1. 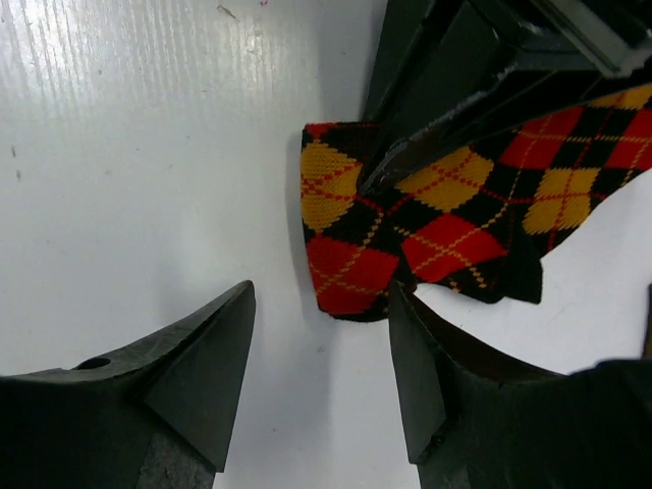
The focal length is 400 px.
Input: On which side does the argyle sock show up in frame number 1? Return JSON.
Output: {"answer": "right"}
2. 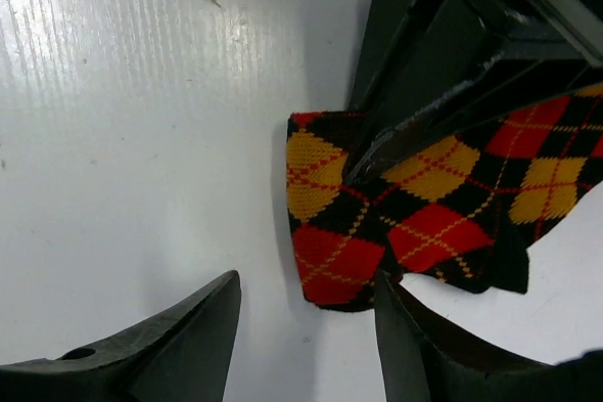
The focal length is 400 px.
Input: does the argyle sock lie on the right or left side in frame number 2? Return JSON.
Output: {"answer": "right"}
